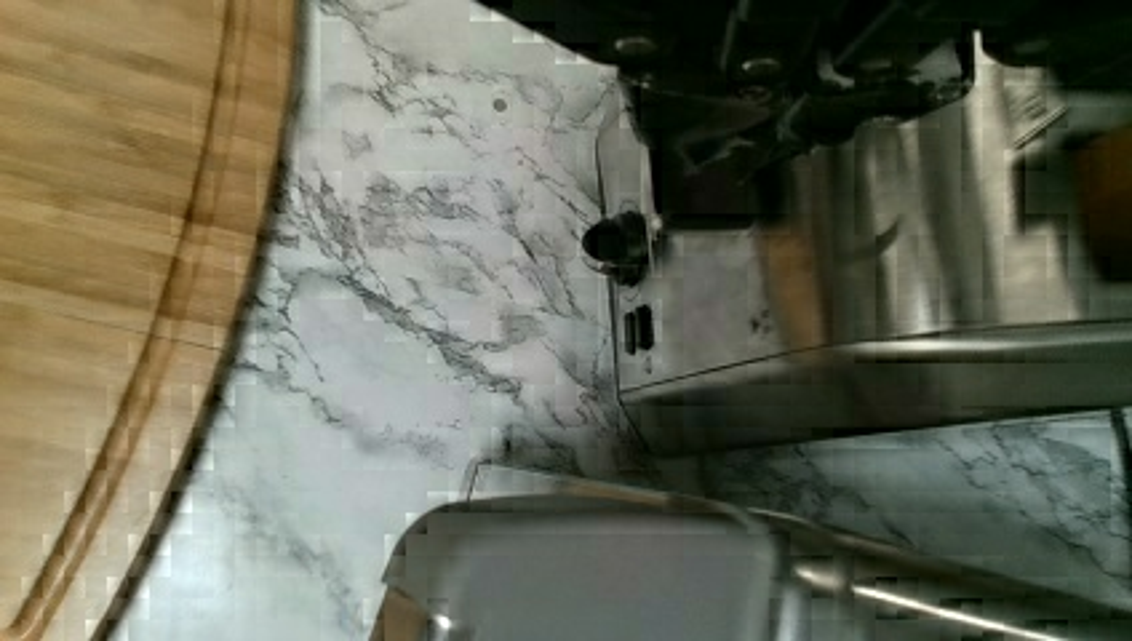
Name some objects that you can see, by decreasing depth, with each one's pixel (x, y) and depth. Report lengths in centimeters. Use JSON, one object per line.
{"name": "round wooden board", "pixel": [140, 140], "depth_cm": 30.6}
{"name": "stainless steel toaster", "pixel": [935, 268], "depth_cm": 19.5}

